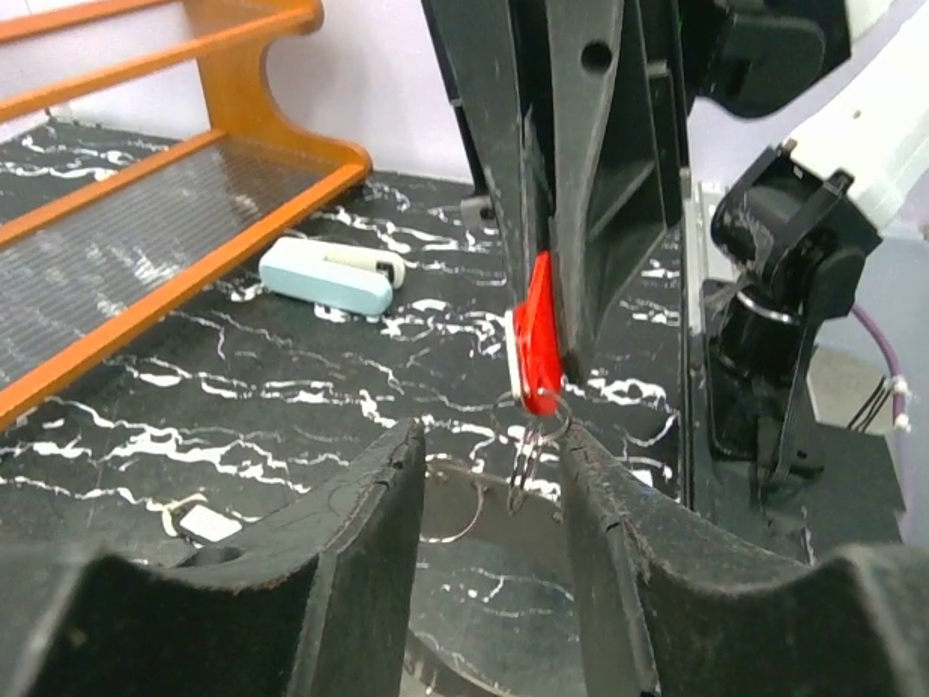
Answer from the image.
To get the red key at 538,332 sharp after focusing on the pale white-blue clip at 326,275, would the focus have to move closer in? Answer: yes
If an editor dragged the two together until they overlapped, respecting occlusion by depth, which of the pale white-blue clip at 326,275 or the red key at 538,332 would get covered? Answer: the pale white-blue clip
To slide the pale white-blue clip at 326,275 horizontally in the image until it touches the red key at 538,332, which way does the pale white-blue clip at 326,275 move, right or left? Answer: right
Suppose the robot picks up the pale white-blue clip at 326,275, then the red key at 538,332. Which way does its hand move between the picks, left or right? Answer: right
